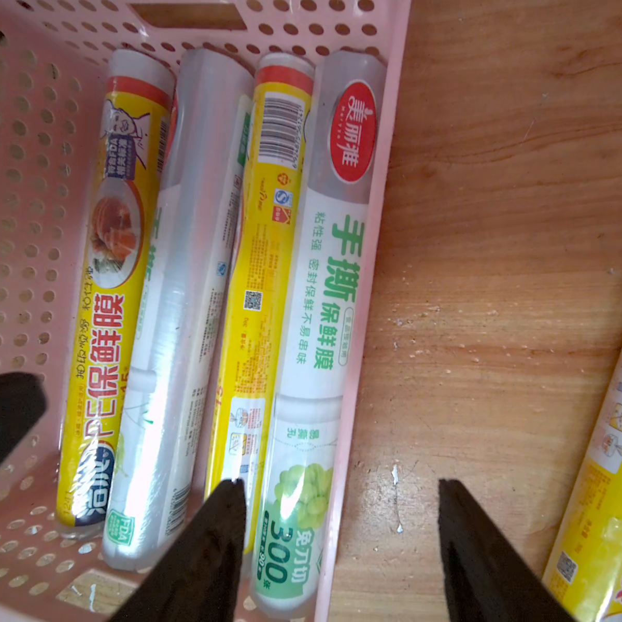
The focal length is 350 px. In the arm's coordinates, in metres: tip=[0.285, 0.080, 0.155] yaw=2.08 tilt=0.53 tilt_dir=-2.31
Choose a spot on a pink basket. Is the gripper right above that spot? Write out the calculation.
Pink basket: at (1, 568)
Going straight down, the gripper lands at: (389, 392)
Offset right in the picture: about -0.231 m
Offset up in the picture: about -0.099 m
Picture right, in the arm's axes = (cos(yaw), sin(yaw)) = (cos(2.08), sin(2.08)) = (-0.487, 0.873)
Picture up, in the arm's axes = (-sin(yaw), cos(yaw)) = (-0.873, -0.487)
Move = offset right * picture right + offset up * picture up = -0.231 * (-0.487, 0.873) + (-0.099) * (-0.873, -0.487) = (0.199, -0.153) m
New position = tip + move = (0.285, 0.080) + (0.199, -0.153) = (0.484, -0.073) m
Length of the move = sqrt(0.199^2 + (-0.153)^2) = 0.251 m
Lined up (within 0.02 m)? 0.251 >= 0.02, so no
